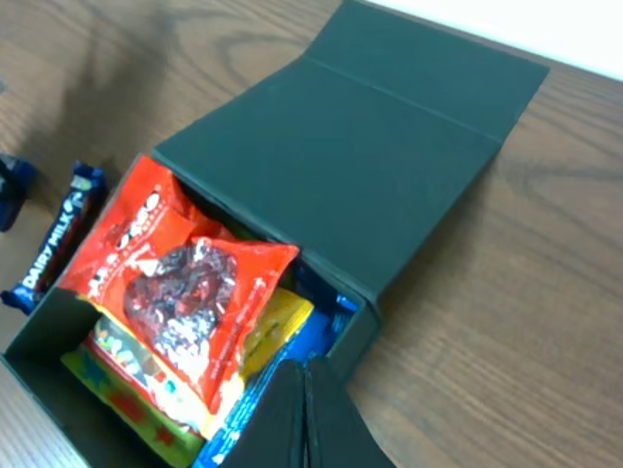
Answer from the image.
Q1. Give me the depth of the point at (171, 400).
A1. 32.5 cm

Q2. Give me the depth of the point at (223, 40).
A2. 46.8 cm

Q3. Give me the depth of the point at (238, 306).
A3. 28.0 cm

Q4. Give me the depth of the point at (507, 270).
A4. 32.9 cm

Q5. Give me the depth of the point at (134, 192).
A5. 33.5 cm

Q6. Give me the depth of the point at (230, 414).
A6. 30.0 cm

